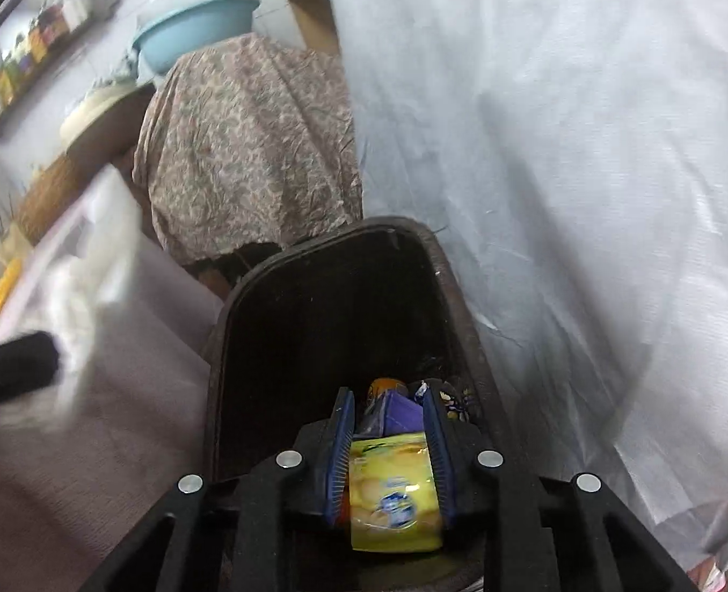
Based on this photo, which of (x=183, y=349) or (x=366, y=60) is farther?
(x=366, y=60)

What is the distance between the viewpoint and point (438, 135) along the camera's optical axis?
25.1cm

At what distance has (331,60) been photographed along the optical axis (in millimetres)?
644

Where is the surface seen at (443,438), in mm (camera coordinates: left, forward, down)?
(-22, 86, 41)

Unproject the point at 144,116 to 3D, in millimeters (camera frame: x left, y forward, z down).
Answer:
(519, 560, -424)

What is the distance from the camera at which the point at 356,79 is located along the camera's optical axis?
405 mm

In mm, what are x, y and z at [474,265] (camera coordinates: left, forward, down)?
(-88, 253, -25)

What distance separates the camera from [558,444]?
215 millimetres

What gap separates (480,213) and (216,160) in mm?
668

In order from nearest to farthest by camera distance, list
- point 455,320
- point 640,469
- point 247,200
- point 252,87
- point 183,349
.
1. point 640,469
2. point 455,320
3. point 183,349
4. point 252,87
5. point 247,200

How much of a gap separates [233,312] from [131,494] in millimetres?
193

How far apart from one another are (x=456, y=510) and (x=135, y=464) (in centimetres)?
21.9

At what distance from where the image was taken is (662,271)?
3.27 inches

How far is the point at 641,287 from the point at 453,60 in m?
0.183

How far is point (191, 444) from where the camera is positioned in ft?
0.725

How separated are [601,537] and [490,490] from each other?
0.031 m

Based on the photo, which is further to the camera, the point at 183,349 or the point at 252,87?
the point at 252,87

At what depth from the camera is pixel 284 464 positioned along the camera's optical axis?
7.4 centimetres

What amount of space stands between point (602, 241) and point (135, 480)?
297 millimetres

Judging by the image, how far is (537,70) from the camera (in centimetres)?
10.6

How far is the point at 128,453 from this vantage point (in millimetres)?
165

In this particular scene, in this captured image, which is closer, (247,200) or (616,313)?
(616,313)

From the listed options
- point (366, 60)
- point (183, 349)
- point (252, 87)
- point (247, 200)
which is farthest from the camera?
point (247, 200)
